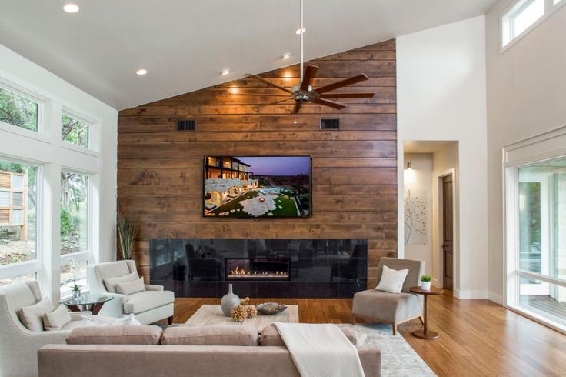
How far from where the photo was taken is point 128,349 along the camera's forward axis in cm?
260

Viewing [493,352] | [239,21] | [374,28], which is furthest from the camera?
[374,28]

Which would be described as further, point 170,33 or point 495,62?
point 495,62

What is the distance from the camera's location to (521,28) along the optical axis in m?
6.23

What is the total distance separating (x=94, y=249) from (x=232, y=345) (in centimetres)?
464

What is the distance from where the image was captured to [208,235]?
23.3 feet

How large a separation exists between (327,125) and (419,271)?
2814 millimetres

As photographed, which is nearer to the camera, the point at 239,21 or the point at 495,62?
the point at 239,21

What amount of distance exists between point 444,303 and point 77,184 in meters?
5.73

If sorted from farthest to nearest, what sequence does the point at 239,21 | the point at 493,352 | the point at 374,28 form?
the point at 374,28, the point at 239,21, the point at 493,352

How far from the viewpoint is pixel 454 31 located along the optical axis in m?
7.11

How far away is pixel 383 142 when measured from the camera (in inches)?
278

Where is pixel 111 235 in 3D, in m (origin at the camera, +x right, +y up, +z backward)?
(-2.75, -0.75, -6.95)

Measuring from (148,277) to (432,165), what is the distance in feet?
18.5

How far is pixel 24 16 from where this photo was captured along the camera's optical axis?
13.0ft

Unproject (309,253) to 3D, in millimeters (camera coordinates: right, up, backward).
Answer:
(429, -1050, -7008)

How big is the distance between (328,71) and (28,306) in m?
5.41

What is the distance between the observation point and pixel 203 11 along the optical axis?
4734 millimetres

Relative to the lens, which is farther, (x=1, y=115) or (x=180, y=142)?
(x=180, y=142)

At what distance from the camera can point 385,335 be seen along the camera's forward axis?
500 cm

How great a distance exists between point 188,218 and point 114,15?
3.58m

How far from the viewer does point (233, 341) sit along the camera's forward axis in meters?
2.68

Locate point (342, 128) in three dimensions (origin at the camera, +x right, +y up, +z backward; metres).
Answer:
(0.97, 0.99, -7.08)
